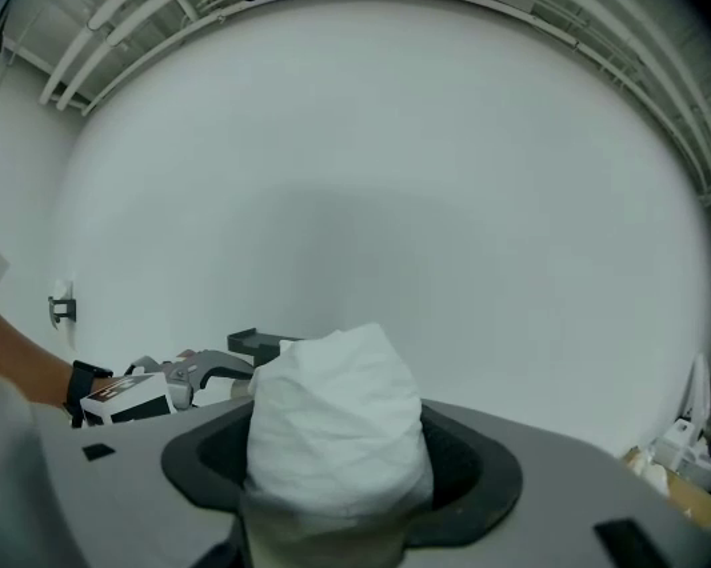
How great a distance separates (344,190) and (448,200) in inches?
7.48

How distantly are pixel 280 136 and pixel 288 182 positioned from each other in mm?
117

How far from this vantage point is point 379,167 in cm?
34.8

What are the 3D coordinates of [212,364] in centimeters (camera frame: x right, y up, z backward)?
(-16.3, -9.2, -18.9)

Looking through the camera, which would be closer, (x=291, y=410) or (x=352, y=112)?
(x=291, y=410)

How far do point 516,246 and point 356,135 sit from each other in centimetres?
37.7

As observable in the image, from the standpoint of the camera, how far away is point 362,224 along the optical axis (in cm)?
34.5

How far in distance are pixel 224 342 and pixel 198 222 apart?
0.261 meters

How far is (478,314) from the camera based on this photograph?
0.338 meters

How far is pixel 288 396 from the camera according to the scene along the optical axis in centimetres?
7.7

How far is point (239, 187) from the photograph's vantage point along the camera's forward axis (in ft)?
1.146

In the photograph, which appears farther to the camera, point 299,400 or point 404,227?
point 404,227

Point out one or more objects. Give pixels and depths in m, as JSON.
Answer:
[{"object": "new roll", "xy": [336, 418], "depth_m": 0.072}]

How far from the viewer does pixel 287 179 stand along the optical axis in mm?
349

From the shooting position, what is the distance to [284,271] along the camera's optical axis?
1.128 ft

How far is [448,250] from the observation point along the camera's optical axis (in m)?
0.342

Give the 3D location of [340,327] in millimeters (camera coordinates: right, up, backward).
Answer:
(-25, -75, -340)
